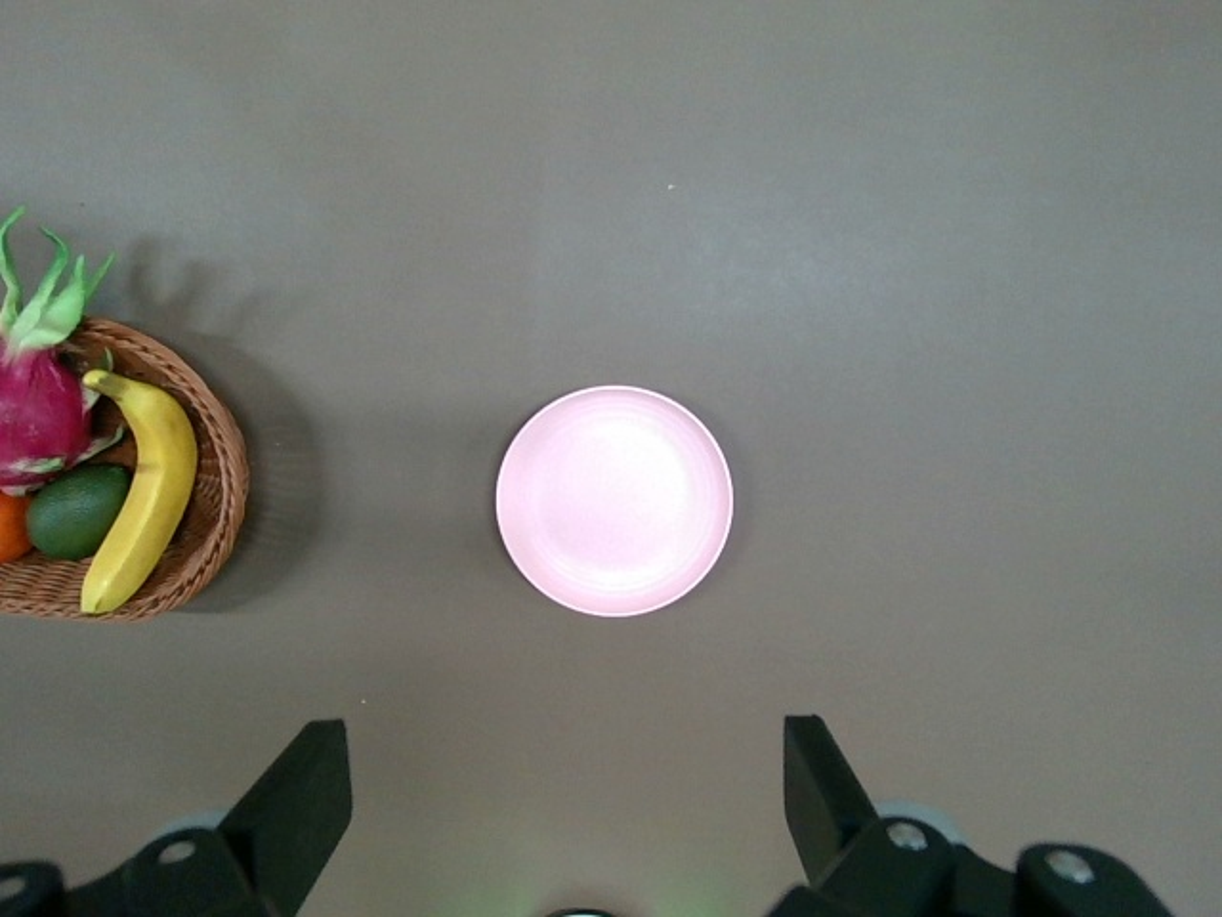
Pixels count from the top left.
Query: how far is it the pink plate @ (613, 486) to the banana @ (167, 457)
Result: I get 358 millimetres.
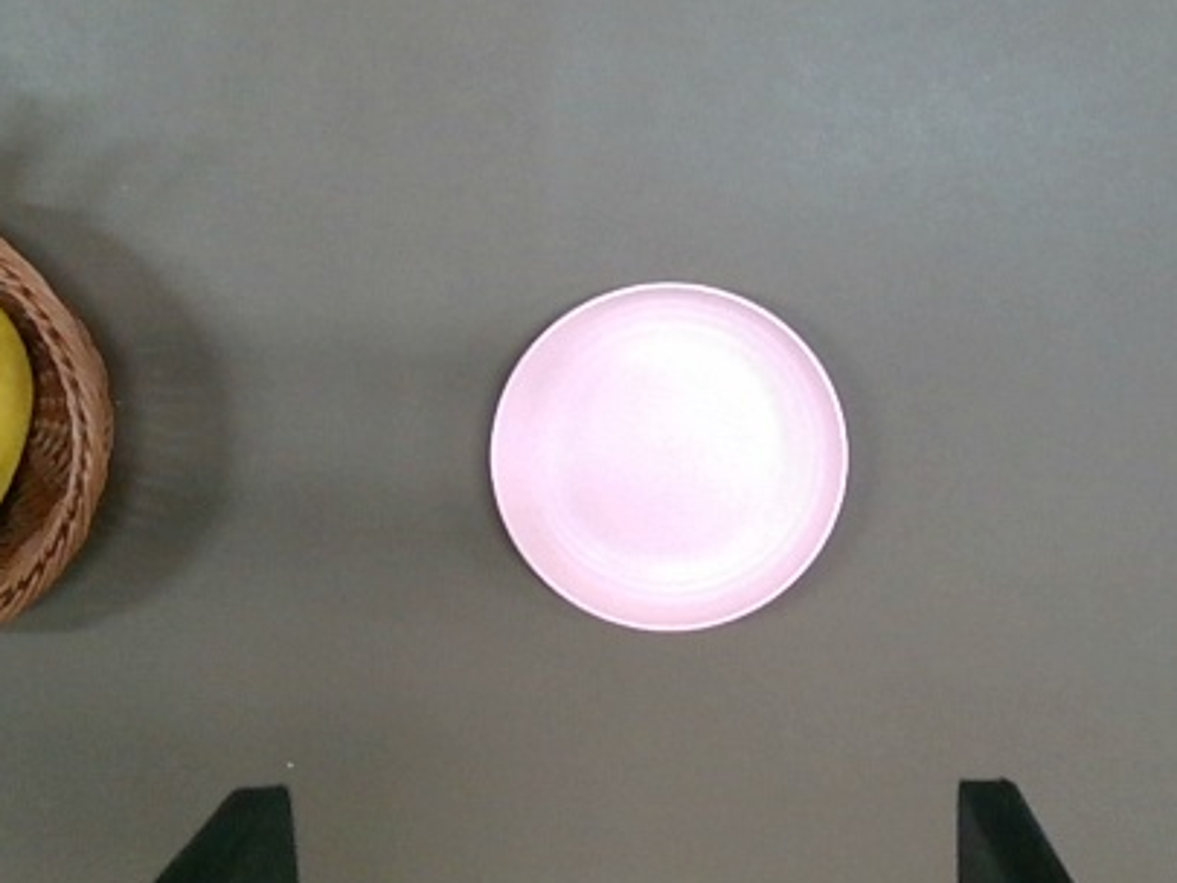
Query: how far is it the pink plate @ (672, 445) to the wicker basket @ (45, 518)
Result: I get 351 millimetres.
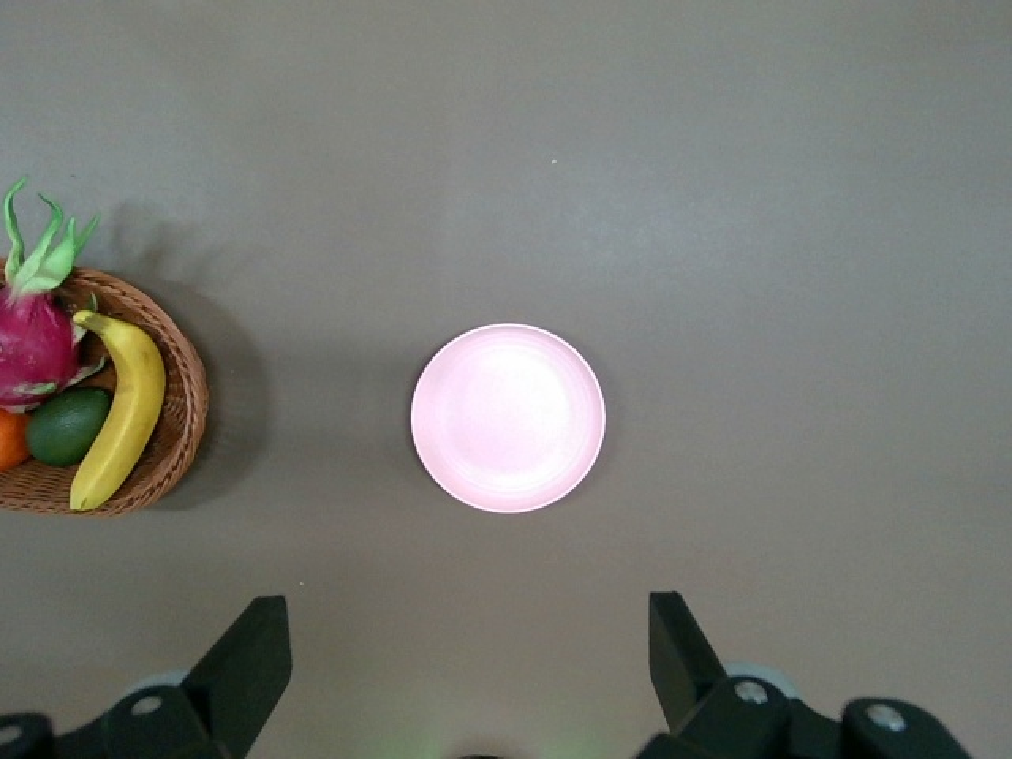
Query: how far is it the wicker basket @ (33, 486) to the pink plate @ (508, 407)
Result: I get 487 millimetres.
